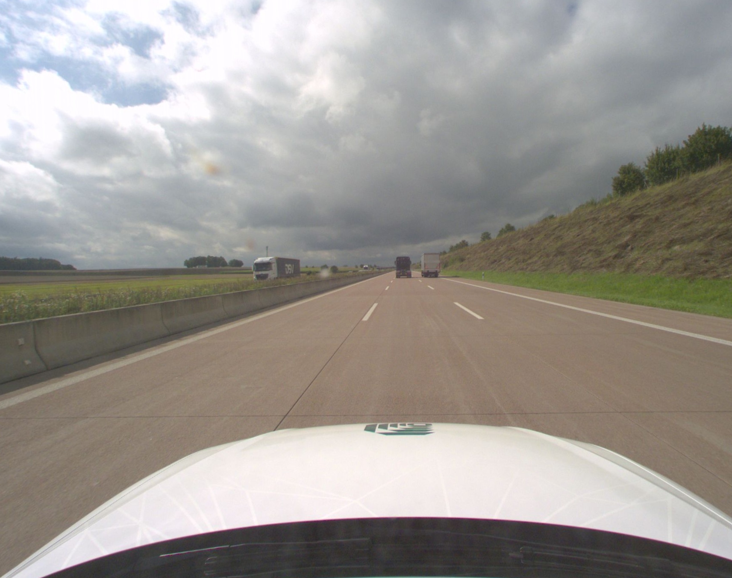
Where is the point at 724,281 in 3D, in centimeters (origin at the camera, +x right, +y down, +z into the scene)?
(1549, -31, 1687)

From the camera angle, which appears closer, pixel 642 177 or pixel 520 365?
pixel 520 365

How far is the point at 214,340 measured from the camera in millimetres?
9554

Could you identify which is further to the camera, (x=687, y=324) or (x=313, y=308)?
(x=313, y=308)

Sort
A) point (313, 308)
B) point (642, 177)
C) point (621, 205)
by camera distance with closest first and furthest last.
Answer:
point (313, 308)
point (621, 205)
point (642, 177)

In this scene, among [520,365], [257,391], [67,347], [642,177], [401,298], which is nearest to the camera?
[257,391]

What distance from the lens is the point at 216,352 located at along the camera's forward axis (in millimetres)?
7987

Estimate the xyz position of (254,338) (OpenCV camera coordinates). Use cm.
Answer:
(-253, 110, 979)

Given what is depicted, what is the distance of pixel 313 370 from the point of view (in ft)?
21.1

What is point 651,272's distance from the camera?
23131 mm

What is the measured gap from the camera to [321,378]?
5922 millimetres

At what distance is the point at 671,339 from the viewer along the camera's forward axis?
8.03 m

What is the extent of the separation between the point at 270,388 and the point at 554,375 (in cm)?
381

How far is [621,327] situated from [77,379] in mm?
10808

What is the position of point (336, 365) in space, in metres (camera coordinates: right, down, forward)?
(-0.43, 1.19, 6.69)

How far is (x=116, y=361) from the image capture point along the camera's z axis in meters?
7.51

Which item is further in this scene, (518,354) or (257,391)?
(518,354)

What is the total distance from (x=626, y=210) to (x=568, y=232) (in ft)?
33.0

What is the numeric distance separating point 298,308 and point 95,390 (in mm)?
10896

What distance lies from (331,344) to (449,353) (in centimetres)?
253

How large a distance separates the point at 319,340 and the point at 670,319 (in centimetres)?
937

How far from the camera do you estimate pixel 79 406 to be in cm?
515

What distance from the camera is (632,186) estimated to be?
49.8m
